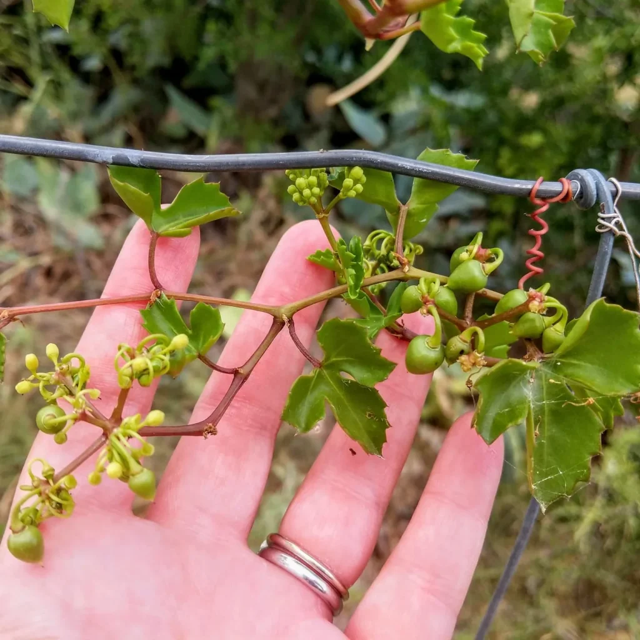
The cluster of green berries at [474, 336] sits 172 millimeters from the camera.
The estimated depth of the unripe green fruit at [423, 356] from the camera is 165 millimeters.
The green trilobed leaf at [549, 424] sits 169 millimeters from the camera.
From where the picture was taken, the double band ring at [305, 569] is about 209 millimeters away.
